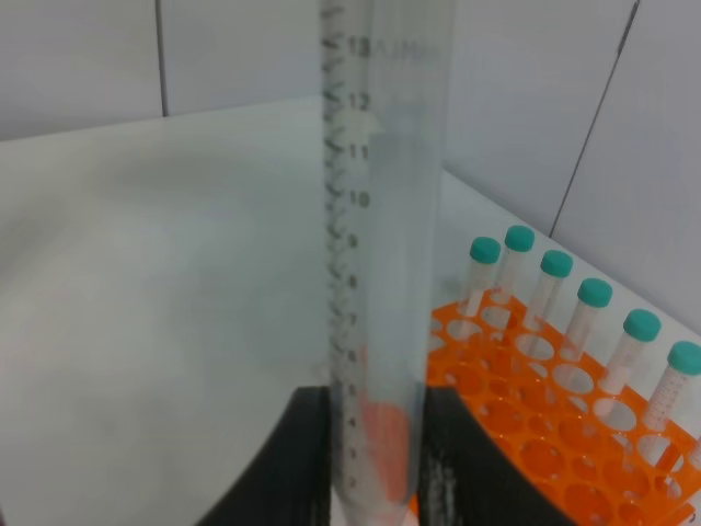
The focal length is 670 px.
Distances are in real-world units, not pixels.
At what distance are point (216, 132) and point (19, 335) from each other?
1.310 feet

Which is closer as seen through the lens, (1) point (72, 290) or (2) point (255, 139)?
(1) point (72, 290)

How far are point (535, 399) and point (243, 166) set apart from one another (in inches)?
17.53

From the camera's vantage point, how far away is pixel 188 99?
0.88 m

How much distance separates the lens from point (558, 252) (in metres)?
0.49

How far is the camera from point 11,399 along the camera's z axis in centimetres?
45.8

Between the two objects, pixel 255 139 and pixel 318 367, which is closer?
pixel 318 367

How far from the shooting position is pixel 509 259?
513 mm

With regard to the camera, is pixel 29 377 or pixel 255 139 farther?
pixel 255 139

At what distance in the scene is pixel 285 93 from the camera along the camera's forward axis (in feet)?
3.15

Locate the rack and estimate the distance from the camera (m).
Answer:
[526,438], 0.433 m

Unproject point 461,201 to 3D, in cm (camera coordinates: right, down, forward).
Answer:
(12.8, -7.4, 78.2)

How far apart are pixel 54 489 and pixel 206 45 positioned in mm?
838

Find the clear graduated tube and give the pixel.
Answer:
[385,241]

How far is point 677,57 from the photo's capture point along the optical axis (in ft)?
1.95

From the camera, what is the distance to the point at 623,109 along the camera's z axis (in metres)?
0.65

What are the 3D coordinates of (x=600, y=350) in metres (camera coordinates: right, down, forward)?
(0.218, 0.076, 0.590)

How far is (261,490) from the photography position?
8.7 centimetres

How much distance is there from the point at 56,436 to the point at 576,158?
0.56 meters
